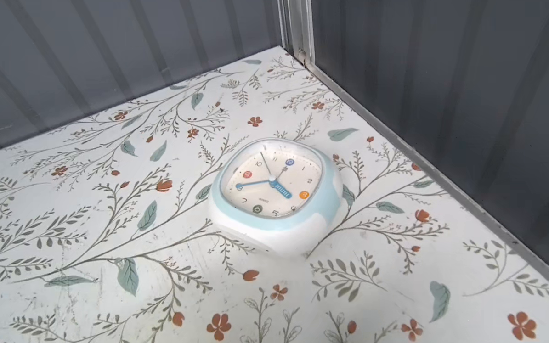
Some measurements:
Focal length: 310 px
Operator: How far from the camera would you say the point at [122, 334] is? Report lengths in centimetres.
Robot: 22.0 centimetres or so.
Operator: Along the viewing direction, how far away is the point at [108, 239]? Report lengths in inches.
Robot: The point at [108, 239] sits about 11.0 inches away.
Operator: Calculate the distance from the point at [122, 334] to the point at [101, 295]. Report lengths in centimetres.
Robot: I get 4.0 centimetres.
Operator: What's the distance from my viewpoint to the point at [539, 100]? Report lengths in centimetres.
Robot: It's 20.0 centimetres away.
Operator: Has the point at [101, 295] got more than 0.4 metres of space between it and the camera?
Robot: No.
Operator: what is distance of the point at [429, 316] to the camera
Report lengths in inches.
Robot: The camera is 7.4 inches from the point at [429, 316].
